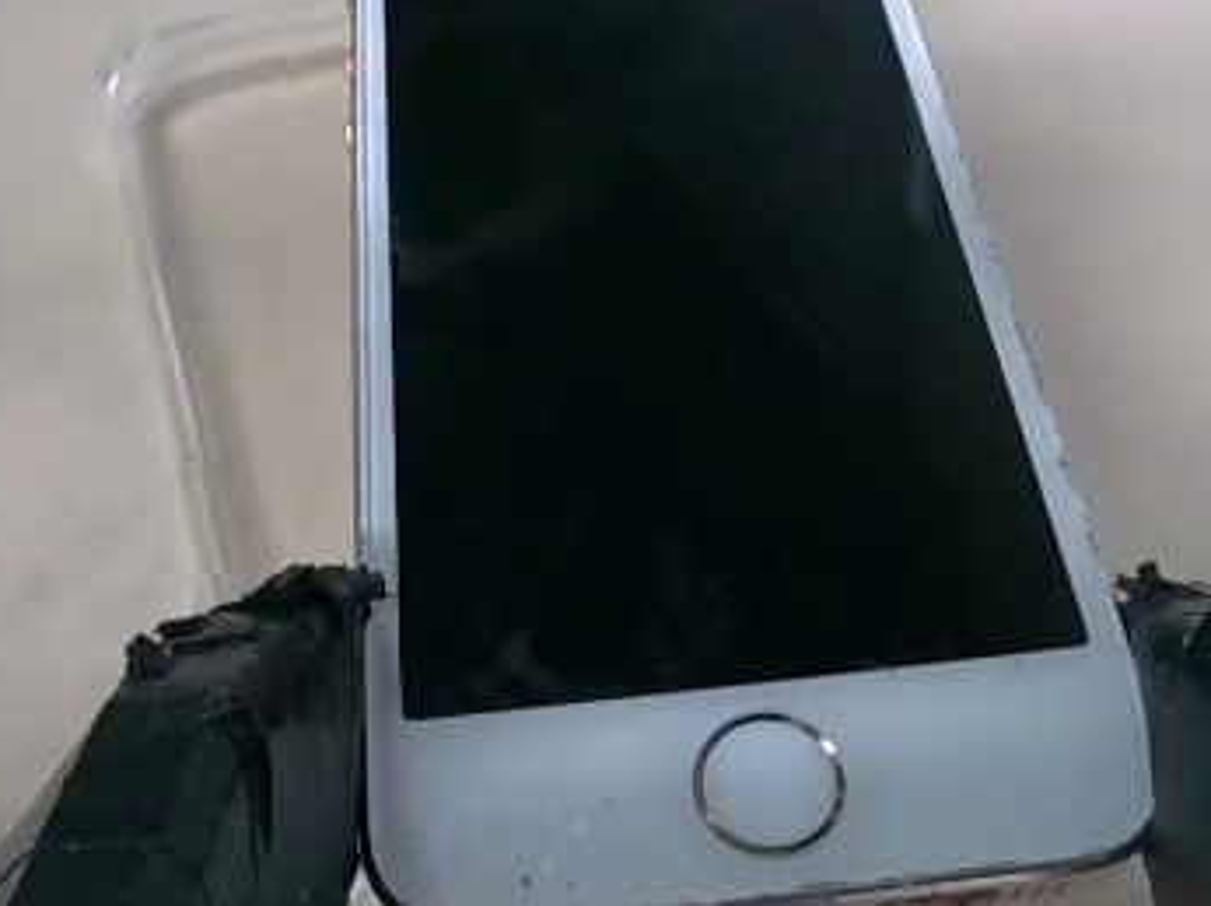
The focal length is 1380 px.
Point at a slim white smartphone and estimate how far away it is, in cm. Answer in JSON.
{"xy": [743, 641], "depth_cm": 9.9}
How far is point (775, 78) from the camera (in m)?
0.130
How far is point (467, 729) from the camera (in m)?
0.096
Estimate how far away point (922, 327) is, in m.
0.114
